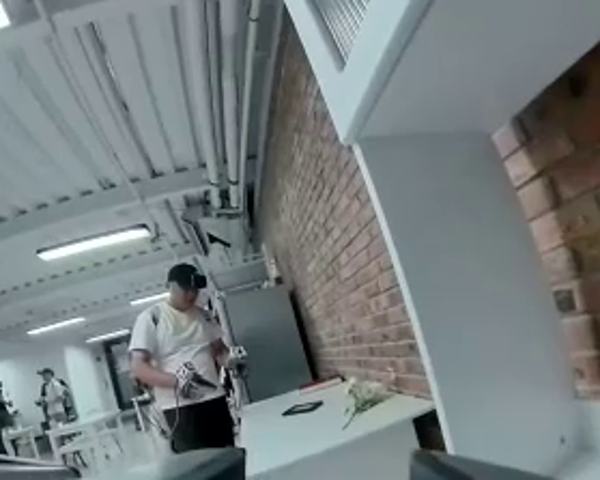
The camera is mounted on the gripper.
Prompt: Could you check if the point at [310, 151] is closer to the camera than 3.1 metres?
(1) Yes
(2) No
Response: (1) Yes

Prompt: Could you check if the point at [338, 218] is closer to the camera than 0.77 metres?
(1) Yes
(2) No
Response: (2) No

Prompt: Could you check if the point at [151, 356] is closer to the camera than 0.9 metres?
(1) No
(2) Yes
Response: (1) No

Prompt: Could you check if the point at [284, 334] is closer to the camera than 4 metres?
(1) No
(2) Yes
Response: (2) Yes

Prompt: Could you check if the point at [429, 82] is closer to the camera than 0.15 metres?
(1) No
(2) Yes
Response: (1) No

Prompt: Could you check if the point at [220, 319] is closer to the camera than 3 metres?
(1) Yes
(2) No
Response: (1) Yes

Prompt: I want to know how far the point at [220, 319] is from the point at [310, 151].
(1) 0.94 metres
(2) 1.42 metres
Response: (2) 1.42 metres

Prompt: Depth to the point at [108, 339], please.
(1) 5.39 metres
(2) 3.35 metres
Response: (2) 3.35 metres

